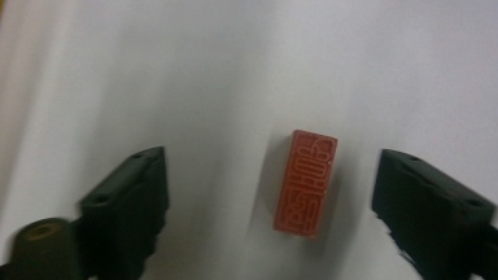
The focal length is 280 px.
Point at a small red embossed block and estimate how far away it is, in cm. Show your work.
Location: (305, 186)
Edges: (294, 232), (316, 133)
Apparent span = sqrt((316 - 294)**2 + (232 - 133)**2) = 101 px
Physical span ~ 3.4 cm
Distance = focal length * physical span / apparent span = 280 * 3.4 / 101 = 9.4 cm
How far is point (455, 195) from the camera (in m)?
0.063
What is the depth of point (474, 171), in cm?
11.1
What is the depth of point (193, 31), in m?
0.123
